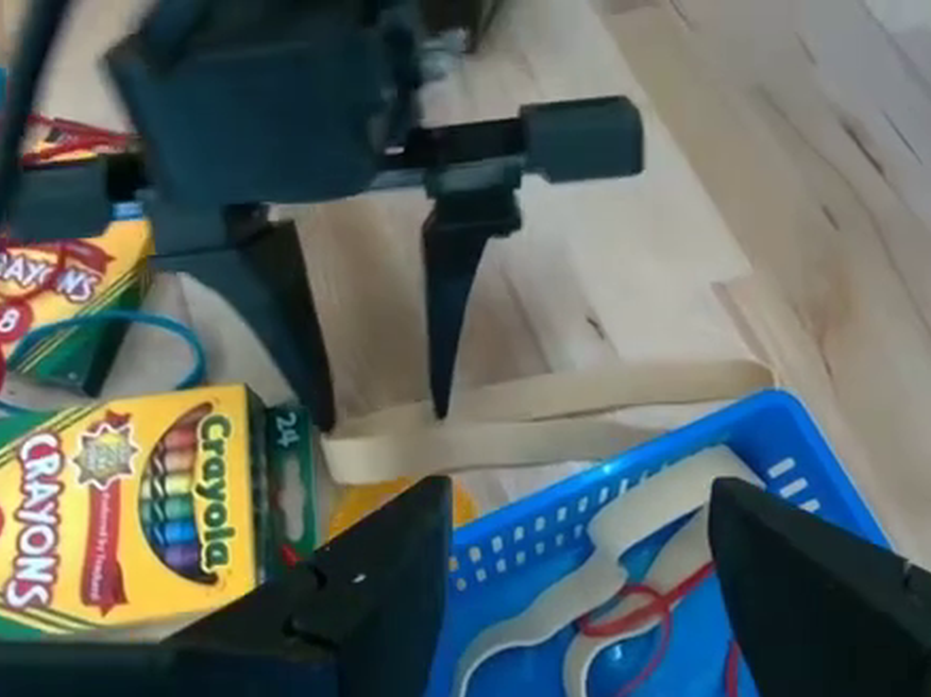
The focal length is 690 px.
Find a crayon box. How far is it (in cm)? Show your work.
Location: (98, 521)
Opposite edges: (76, 408), (107, 625)
Span in the image = √((107 − 76)² + (625 − 408)²) = 219 px
Physical span ≈ 7.3 cm
Depth = focal length × physical span ÷ span in the image = 690 × 7.3 ÷ 219 = 23.0 cm
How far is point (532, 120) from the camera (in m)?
0.183
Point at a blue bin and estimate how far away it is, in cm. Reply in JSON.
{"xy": [523, 545], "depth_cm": 21.8}
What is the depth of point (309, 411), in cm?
23.5
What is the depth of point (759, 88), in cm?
33.3
